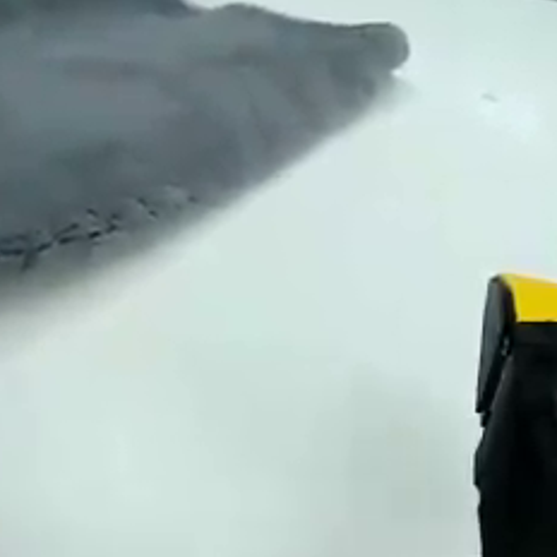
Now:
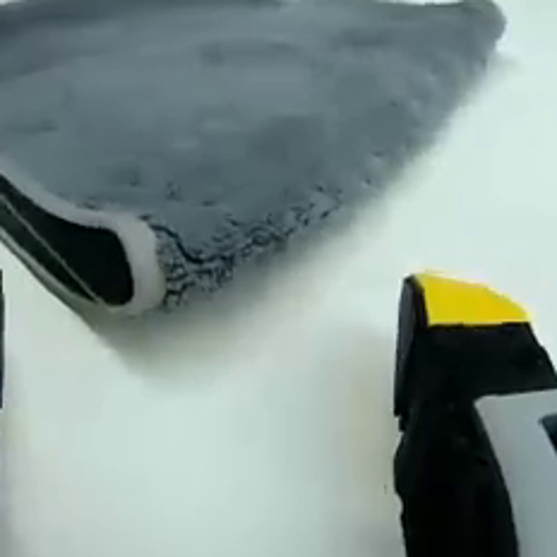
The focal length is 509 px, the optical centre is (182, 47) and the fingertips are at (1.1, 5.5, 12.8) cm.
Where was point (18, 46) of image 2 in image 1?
out of view
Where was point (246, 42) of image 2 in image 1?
[141, 51]
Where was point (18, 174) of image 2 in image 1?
out of view
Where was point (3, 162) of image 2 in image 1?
out of view
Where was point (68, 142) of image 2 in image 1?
out of view
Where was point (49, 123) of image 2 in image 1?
out of view
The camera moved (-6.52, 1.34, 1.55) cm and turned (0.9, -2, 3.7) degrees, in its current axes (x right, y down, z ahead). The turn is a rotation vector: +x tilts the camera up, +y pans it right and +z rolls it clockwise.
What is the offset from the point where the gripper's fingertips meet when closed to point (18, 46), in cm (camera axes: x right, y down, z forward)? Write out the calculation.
In image 1: out of view, so can't triangulate
Estimated depth ~ 35.3 cm
Right of the camera ~ -11.8 cm
Down from the camera ~ 0.0 cm
Offset = (right, down, depth) - fingertips = (-11.8, 0.0, 35.3) - (1.1, 5.5, 12.8) = (-12.9, -5.5, 22.5) cm
If I closed now, would that point be between the fingertips? no
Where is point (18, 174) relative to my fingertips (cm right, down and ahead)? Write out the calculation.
In image 1: out of view, so can't triangulate
Estimated depth ~ 16.8 cm
Right of the camera ~ -5.8 cm
Down from the camera ~ 4.4 cm
Offset = (right, down, depth) - fingertips = (-5.8, 4.4, 16.8) - (1.1, 5.5, 12.8) = (-6.9, -1.1, 4.0) cm
If I closed now, would that point be between the fingertips? no
